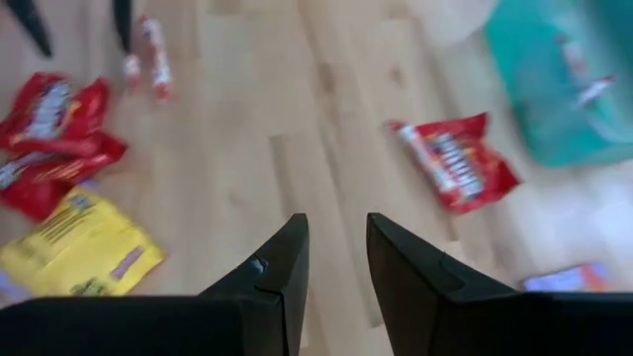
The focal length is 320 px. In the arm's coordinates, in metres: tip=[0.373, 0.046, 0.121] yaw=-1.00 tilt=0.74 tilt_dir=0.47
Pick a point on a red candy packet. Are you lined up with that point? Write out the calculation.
Red candy packet: pixel (51, 122)
Going straight down, the gripper lands at: (312, 269)
Offset right in the image ≈ -0.181 m
Offset up in the image ≈ 0.089 m
Image right, in the arm's axes = (cos(yaw), sin(yaw)) = (cos(-1.00), sin(-1.00)) = (0.540, -0.841)
Image up, in the arm's axes = (-sin(yaw), cos(yaw)) = (0.841, 0.540)
Move = offset right × image right + offset up × image up = -0.181 × (0.540, -0.841) + 0.089 × (0.841, 0.540) = (-0.023, 0.200) m
Goal = tip + move = (0.373, 0.046) + (-0.023, 0.200) = (0.350, 0.246) m
Distance to move = √((-0.023)² + 0.200²) = 0.201 m
Lined up (within 0.02 m)? 0.201 ≥ 0.02, so no
